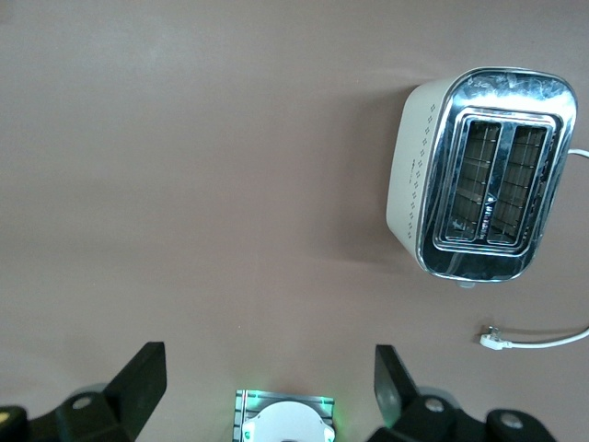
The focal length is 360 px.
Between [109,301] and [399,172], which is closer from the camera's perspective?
[399,172]

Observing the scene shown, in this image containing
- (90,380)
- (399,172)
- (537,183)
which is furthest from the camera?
(90,380)

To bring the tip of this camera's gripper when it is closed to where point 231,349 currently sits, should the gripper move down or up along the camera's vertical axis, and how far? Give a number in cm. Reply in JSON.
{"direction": "down", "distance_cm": 18.1}

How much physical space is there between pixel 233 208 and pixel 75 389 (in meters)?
0.49

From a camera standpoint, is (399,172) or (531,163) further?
(399,172)

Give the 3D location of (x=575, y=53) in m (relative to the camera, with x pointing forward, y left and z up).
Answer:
(0.537, -0.423, 0.256)

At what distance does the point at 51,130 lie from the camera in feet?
1.84

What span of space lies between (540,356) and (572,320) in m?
0.09

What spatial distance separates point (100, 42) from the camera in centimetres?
52.8

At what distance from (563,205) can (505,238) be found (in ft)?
0.84

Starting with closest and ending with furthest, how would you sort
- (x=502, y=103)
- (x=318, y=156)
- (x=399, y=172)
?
(x=502, y=103), (x=399, y=172), (x=318, y=156)

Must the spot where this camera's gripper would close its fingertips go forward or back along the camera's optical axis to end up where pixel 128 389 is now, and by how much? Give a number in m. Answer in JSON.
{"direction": "back", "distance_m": 0.048}

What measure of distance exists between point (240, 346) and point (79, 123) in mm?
471

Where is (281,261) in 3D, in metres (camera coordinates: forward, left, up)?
(0.625, 0.028, -0.069)

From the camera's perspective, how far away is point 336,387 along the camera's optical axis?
2.291 feet

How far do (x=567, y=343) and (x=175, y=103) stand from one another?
2.720ft

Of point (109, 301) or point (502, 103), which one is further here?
point (109, 301)

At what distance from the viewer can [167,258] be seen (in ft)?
2.04

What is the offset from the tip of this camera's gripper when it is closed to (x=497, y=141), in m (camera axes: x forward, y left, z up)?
(0.235, -0.237, 0.151)

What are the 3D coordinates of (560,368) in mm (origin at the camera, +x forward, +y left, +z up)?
(690, -516, -286)

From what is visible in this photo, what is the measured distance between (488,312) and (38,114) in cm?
83.8

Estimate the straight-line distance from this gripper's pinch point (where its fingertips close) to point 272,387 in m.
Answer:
0.60

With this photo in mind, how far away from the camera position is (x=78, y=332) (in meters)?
0.66

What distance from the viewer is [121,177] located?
58.2cm

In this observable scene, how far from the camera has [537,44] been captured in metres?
0.53

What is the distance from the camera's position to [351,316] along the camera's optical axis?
0.66 meters

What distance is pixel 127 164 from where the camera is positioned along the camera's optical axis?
1.892ft
